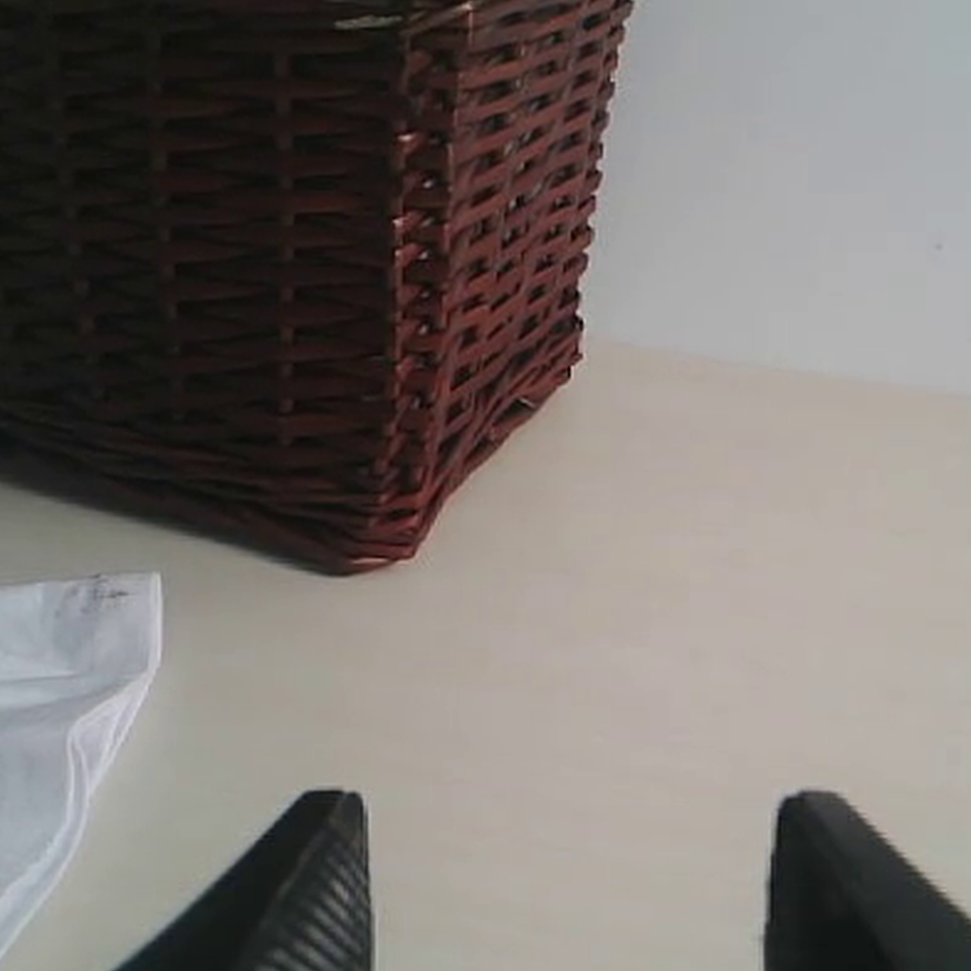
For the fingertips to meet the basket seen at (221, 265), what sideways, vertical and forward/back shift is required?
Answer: left 4.4 inches, up 0.6 inches, forward 12.5 inches
